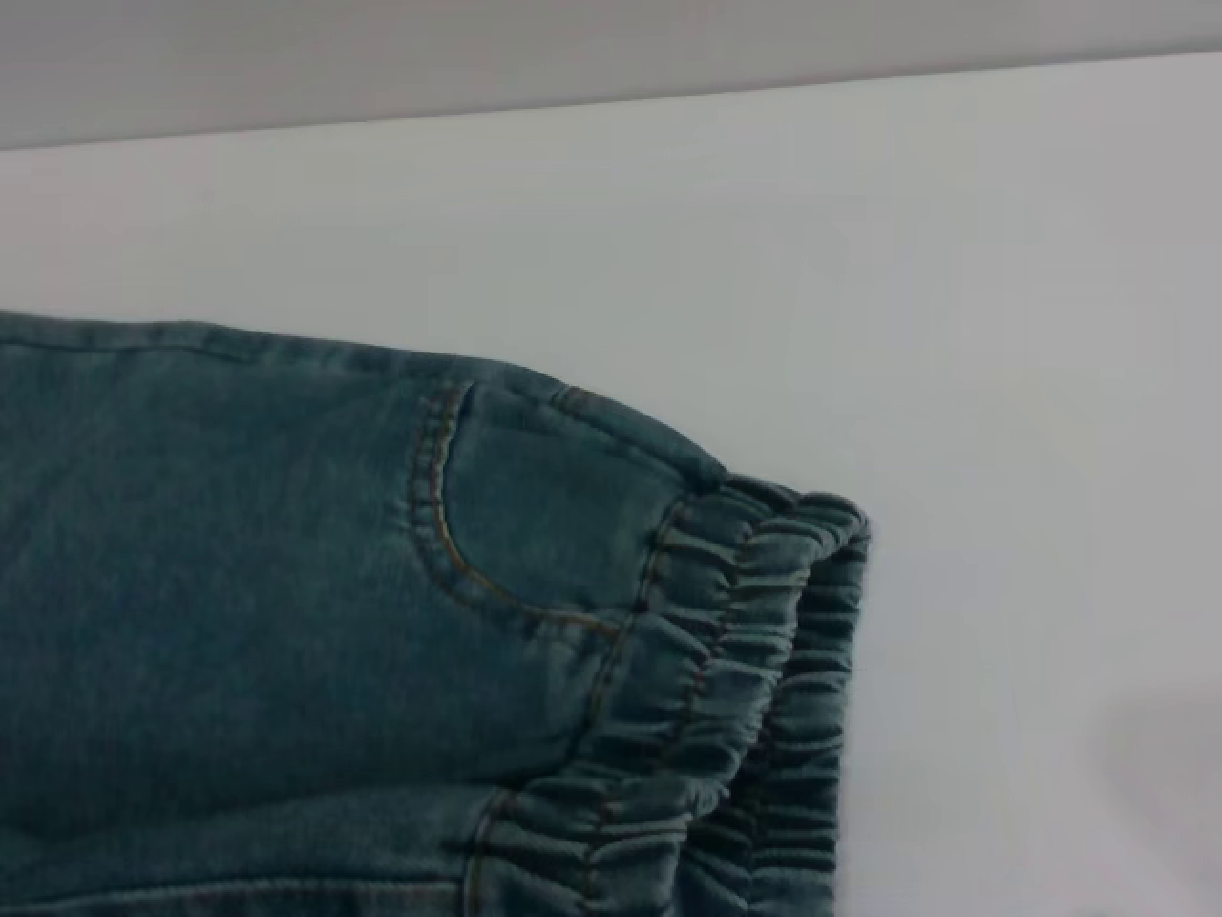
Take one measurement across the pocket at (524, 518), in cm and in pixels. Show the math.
Physical size ≈ 6.4 cm
Edge pixels: (483, 611), (571, 414)
Apparent size = sqrt((571 - 483)^2 + (611 - 414)^2) = 216 px
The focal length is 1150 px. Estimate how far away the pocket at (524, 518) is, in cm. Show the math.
Depth = focal length * physical size / apparent size = 1150 * 6.4 / 216 = 34.1 cm
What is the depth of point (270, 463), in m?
0.357
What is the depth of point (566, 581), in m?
0.312
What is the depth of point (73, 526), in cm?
35.7
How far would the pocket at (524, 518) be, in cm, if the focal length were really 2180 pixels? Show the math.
Depth = focal length * physical size / apparent size = 2180 * 6.4 / 216 = 64.6 cm
